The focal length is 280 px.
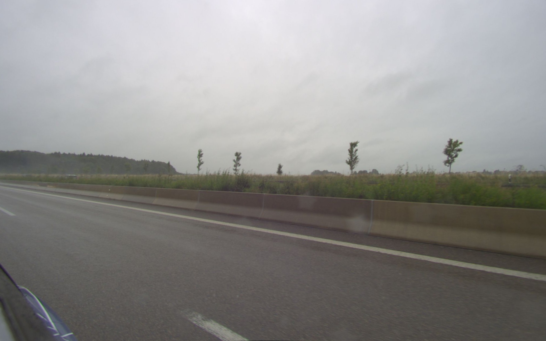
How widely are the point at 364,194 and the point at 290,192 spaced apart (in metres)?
2.45

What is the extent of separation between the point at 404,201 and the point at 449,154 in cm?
2414

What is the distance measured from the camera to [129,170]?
72.4 meters

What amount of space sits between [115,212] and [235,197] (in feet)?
17.1

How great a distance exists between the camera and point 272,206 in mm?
8747

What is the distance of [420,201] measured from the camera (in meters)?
6.23

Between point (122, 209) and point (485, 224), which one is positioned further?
point (122, 209)

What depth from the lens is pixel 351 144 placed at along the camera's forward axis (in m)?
33.5

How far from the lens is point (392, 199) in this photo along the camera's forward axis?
7.03 m

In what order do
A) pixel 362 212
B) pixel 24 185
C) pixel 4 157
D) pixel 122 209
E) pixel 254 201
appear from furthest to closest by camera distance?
1. pixel 24 185
2. pixel 122 209
3. pixel 254 201
4. pixel 362 212
5. pixel 4 157

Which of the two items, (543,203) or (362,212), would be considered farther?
(362,212)

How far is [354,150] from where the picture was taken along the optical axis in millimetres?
33543

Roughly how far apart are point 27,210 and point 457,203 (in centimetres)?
1577

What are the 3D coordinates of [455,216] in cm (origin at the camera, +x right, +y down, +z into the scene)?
(375, 91, 569)

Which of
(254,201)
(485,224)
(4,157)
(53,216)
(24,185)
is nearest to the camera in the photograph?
(4,157)

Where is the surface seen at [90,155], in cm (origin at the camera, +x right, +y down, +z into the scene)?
(-239, -19, 380)

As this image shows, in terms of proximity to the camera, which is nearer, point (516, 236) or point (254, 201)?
point (516, 236)

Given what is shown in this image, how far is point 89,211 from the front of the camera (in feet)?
39.4

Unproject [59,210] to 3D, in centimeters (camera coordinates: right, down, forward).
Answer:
(-903, 173, 1225)

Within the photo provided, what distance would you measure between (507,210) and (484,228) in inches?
19.5

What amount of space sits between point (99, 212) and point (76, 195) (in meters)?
12.0

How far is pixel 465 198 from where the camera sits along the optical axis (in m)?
5.92

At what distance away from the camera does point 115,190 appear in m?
16.7
